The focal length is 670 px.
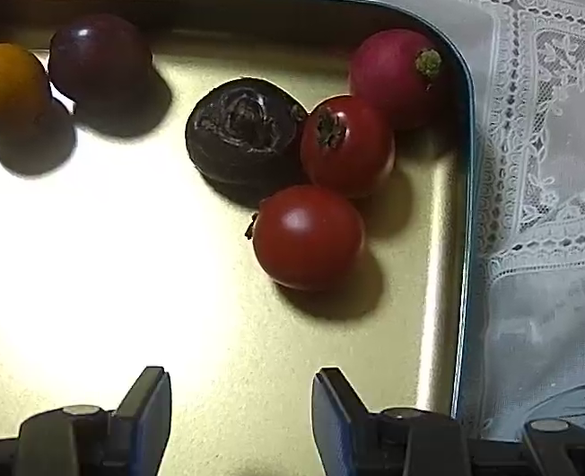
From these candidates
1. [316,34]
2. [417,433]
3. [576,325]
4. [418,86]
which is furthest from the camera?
[316,34]

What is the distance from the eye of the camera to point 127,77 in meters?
0.243

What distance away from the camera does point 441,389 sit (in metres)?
0.208

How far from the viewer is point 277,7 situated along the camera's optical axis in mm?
238

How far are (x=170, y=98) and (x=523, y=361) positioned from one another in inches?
6.39

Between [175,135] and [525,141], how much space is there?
0.133 m

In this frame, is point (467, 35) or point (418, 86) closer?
point (418, 86)

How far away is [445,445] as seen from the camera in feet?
0.276

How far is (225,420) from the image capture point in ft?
0.706

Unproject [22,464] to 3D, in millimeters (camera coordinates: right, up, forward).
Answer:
(-33, -28, 74)

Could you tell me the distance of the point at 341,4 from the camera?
0.766ft

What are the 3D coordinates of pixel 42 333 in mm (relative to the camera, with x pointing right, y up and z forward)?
(-90, -35, 228)

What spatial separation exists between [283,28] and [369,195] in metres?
0.072

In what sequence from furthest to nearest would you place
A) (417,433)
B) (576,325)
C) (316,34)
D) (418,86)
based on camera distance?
1. (316,34)
2. (418,86)
3. (576,325)
4. (417,433)

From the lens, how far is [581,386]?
18.6cm

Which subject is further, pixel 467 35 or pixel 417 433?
pixel 467 35

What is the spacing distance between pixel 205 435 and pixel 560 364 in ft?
0.382

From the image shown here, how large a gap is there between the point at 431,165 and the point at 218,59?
0.306ft

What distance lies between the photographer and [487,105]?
0.246m

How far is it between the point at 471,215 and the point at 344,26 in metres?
0.091

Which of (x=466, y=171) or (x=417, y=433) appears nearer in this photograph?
(x=417, y=433)

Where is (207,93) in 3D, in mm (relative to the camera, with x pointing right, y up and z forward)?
(-31, 52, 238)

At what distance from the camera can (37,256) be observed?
0.781 feet
